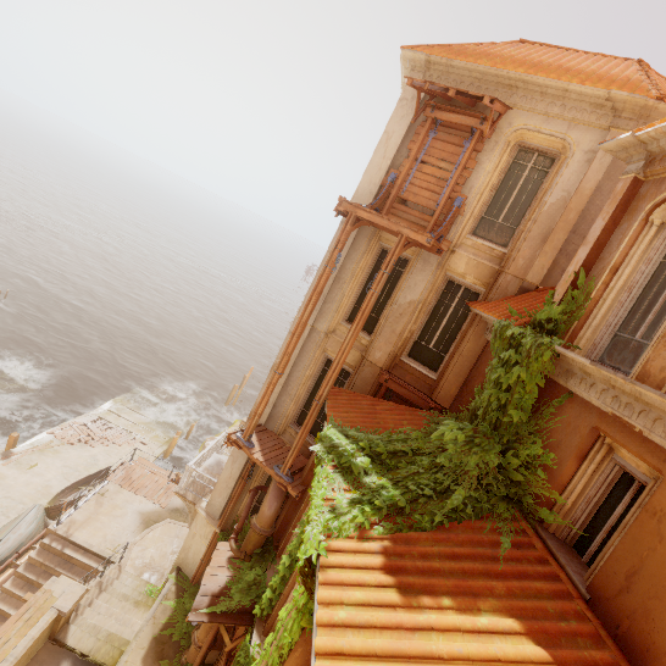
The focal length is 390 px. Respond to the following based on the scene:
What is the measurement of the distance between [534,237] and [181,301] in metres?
72.6

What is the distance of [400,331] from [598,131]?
6.73m

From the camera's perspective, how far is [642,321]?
6.21 meters

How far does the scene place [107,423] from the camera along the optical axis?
32270 mm

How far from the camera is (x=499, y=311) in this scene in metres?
8.97

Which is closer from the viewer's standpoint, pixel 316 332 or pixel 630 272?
pixel 630 272

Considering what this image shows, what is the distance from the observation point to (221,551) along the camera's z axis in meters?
11.0

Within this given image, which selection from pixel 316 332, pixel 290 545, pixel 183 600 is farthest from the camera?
pixel 183 600

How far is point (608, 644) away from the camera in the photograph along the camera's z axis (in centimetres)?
428

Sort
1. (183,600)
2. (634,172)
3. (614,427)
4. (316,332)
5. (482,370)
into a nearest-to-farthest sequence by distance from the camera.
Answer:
(614,427) → (634,172) → (482,370) → (316,332) → (183,600)

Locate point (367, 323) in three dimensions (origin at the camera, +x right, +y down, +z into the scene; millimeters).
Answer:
(1079, -300, 12075)

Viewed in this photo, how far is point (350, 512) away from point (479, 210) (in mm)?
8353

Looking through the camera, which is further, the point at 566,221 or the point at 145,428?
the point at 145,428

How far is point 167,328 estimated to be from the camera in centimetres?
5905

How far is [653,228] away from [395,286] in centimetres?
631

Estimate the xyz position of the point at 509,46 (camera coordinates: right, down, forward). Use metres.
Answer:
(5.24, -8.51, 11.28)

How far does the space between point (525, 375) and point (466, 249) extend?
478 cm

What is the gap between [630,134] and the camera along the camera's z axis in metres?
6.69

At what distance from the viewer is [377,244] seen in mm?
11763

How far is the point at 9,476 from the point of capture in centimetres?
2205

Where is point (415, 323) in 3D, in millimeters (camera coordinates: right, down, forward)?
(2340, -275, 11075)

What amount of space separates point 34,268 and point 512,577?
70.2 metres
